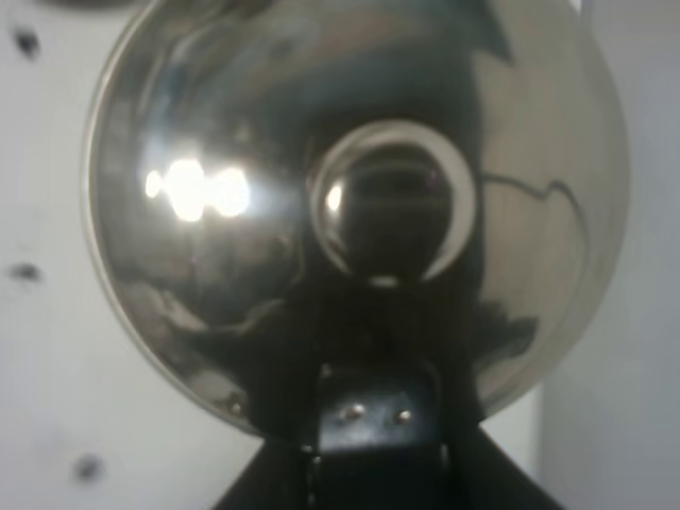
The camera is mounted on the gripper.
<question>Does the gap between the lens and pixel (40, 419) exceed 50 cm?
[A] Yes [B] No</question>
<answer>[B] No</answer>
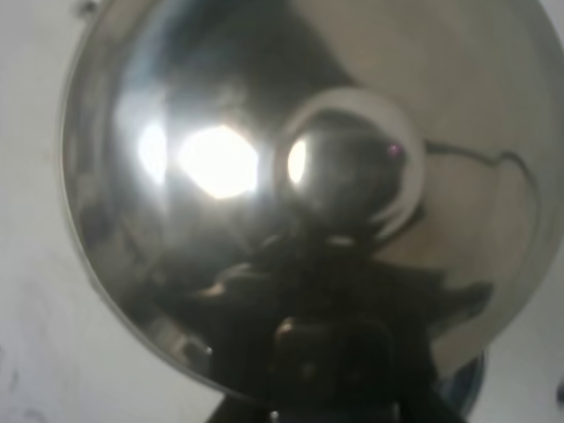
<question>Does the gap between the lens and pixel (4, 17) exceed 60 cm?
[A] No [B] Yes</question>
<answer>[A] No</answer>
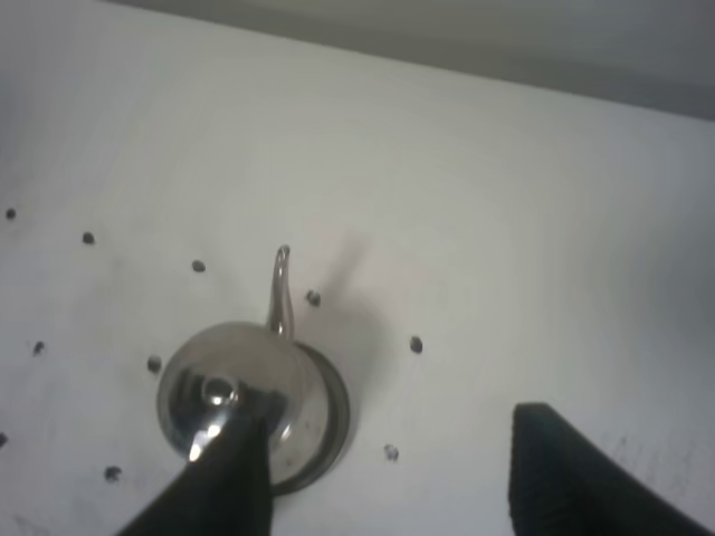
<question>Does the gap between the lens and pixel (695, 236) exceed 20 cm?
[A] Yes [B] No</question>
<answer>[A] Yes</answer>
